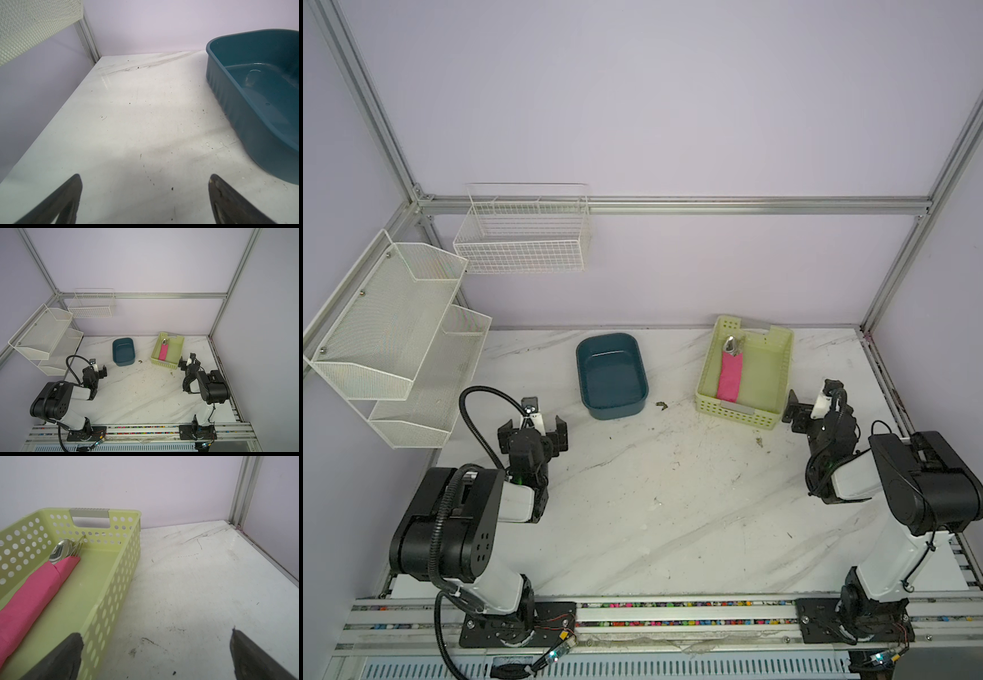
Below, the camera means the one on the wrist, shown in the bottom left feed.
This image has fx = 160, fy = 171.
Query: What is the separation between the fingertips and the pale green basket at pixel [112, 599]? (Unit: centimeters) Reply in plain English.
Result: Estimated at 8.6 centimetres.
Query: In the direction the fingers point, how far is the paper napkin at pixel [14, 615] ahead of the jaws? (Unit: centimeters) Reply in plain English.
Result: 7.8 centimetres along the approach axis.
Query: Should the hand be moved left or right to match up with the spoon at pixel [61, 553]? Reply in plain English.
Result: Left.
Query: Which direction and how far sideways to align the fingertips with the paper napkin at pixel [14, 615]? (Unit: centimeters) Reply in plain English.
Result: Close to 17.1 centimetres to the left.
